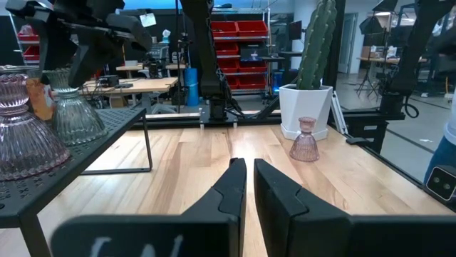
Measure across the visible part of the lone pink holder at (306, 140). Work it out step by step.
Physical size ≈ 9.9 cm
Edge pixels: (304, 117), (304, 160)
Size in pixels = 160 − 117 = 43 px
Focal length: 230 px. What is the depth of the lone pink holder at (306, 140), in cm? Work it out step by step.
Distance = focal length × physical size / size in pixels = 230 × 9.9 / 43 = 53.0 cm
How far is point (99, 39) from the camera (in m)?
0.28
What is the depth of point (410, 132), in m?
2.62
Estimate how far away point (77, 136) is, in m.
0.29
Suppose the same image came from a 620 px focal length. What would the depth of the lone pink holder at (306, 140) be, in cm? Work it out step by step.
Distance = focal length × physical size / size in pixels = 620 × 9.9 / 43 = 142.7 cm
